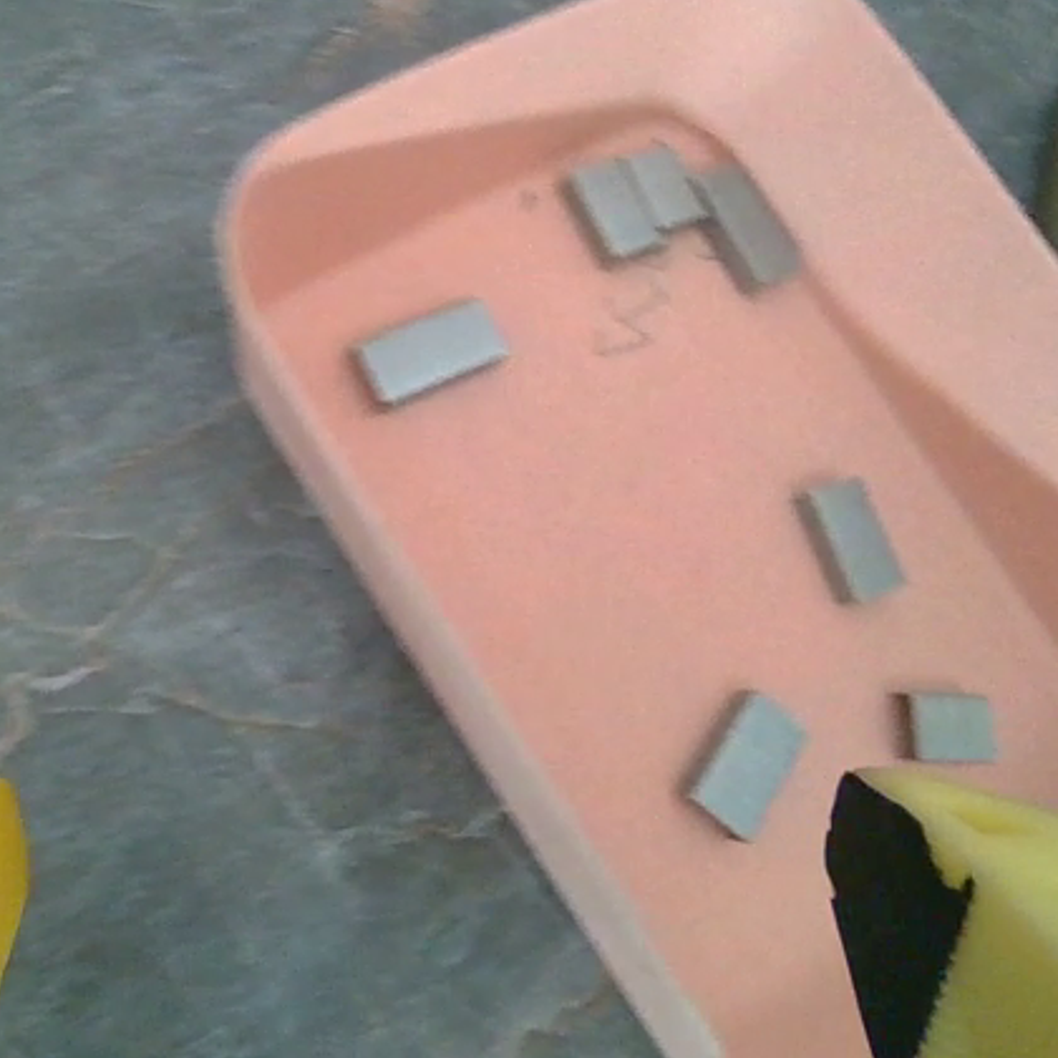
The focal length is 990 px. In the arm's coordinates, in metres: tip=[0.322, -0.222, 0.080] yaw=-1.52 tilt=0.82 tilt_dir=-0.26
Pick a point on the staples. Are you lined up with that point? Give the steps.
Staples: pixel (432, 351)
Where the gripper would land if lowered vertically: (295, 809)
Gap right in the picture ≈ 0.020 m
Gap up in the picture ≈ 0.076 m
Picture right, in the arm's axes = (cos(yaw), sin(yaw)) = (cos(-1.52), sin(-1.52)) = (0.051, -0.999)
Picture up, in the arm's axes = (-sin(yaw), cos(yaw)) = (0.999, 0.051)
Move = gap right × picture right + gap up × picture up = 0.020 × (0.051, -0.999) + 0.076 × (0.999, 0.051) = (0.077, -0.016) m
Target = tip + move = (0.322, -0.222) + (0.077, -0.016) = (0.399, -0.238) m
Distance to move = √(0.077² + (-0.016)²) = 0.079 m
Lined up (within 0.02 m)? 0.079 ≥ 0.02, so no
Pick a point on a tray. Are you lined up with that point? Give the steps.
Tray: pixel (278, 369)
Where the gripper would land if lowered vertically: (295, 809)
Gap right in the picture ≈ -0.012 m
Gap up in the picture ≈ 0.056 m
Picture right, in the arm's axes = (cos(yaw), sin(yaw)) = (cos(-1.52), sin(-1.52)) = (0.051, -0.999)
Picture up, in the arm's axes = (-sin(yaw), cos(yaw)) = (0.999, 0.051)
Move = gap right × picture right + gap up × picture up = -0.012 × (0.051, -0.999) + 0.056 × (0.999, 0.051) = (0.055, 0.015) m
Target = tip + move = (0.322, -0.222) + (0.055, 0.015) = (0.377, -0.207) m
Distance to move = √(0.055² + 0.015²) = 0.057 m
Lined up (within 0.02 m)? 0.057 ≥ 0.02, so no
